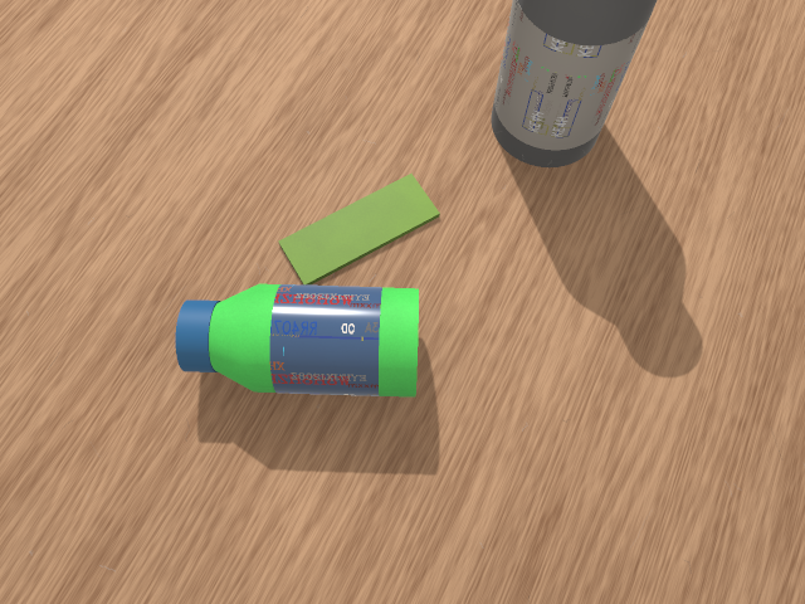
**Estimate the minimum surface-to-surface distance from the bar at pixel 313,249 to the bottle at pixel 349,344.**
1.6 centimeters.

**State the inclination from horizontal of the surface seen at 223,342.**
38 degrees.

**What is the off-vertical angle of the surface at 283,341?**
67 degrees.

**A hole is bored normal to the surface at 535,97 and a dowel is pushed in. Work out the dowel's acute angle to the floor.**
0 degrees.

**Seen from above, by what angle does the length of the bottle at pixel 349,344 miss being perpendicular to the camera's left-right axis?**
89 degrees.

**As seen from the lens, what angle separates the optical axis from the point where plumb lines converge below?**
23 degrees.

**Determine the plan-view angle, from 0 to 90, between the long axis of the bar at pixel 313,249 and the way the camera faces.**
59 degrees.

